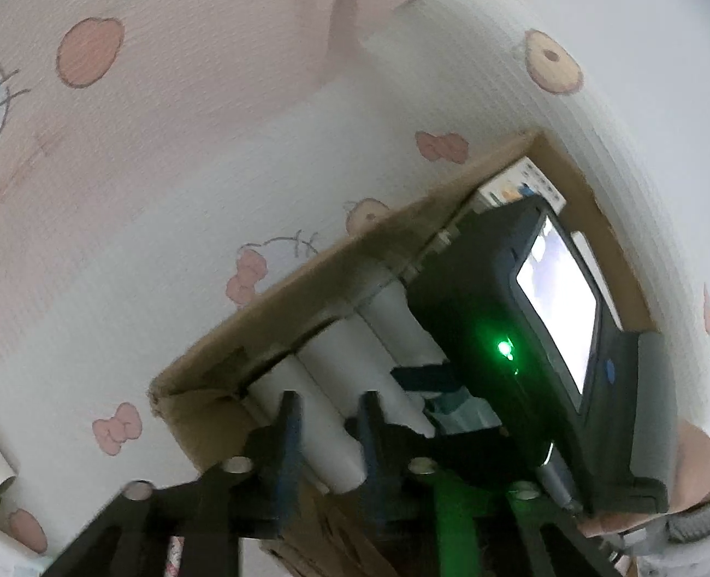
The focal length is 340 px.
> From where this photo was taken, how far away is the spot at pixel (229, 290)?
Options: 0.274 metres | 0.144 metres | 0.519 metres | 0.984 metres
0.274 metres
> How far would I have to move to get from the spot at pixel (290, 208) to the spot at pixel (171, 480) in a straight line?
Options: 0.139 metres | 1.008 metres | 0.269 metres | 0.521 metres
0.269 metres
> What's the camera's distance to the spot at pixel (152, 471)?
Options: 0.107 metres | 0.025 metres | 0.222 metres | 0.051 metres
0.222 metres
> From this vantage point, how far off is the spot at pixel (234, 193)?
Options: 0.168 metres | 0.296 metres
0.296 metres
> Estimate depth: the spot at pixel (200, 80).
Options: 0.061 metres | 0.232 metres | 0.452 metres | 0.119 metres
0.232 metres
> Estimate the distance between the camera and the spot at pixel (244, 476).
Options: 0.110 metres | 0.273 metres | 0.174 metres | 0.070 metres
0.070 metres
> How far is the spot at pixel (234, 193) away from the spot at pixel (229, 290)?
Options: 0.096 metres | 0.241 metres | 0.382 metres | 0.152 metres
0.096 metres
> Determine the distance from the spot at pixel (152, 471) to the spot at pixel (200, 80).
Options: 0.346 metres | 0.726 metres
0.346 metres
